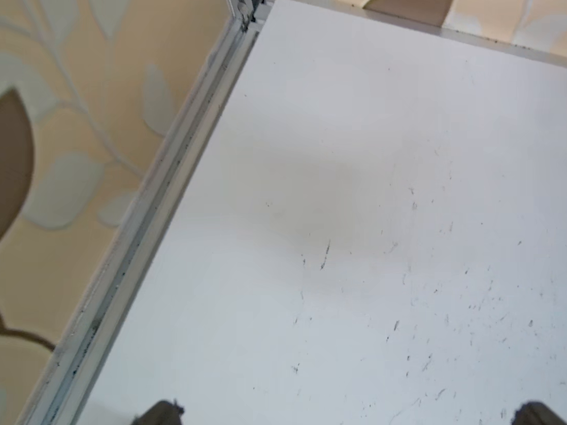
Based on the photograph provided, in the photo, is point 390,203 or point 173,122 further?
point 173,122

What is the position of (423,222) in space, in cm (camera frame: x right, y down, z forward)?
(12.2, 0.8, 28.2)

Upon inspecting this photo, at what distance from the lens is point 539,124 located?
302mm

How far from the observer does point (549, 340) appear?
231mm

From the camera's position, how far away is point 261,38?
0.383 meters

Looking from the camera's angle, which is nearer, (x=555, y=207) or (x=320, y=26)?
(x=555, y=207)

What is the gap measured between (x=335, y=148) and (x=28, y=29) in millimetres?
220

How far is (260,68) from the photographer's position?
14.50 inches

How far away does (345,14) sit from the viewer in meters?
0.385

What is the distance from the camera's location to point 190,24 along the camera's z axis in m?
0.388

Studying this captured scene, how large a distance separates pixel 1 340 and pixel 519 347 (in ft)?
1.239

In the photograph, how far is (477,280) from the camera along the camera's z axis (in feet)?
0.840

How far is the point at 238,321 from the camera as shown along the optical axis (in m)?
0.274

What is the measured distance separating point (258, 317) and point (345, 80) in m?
0.232

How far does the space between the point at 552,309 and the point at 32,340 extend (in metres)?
0.410

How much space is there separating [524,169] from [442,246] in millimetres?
113

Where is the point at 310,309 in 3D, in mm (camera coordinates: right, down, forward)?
(23, 71, 268)

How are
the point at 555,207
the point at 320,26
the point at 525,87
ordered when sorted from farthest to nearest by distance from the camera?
the point at 320,26 → the point at 525,87 → the point at 555,207

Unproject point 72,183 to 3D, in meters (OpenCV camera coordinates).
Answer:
(-0.159, -0.021, 0.308)

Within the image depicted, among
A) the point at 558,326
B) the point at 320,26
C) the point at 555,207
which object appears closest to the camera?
the point at 558,326

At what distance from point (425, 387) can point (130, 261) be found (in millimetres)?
278

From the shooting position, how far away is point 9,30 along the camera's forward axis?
0.241 m

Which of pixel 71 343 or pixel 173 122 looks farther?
pixel 173 122
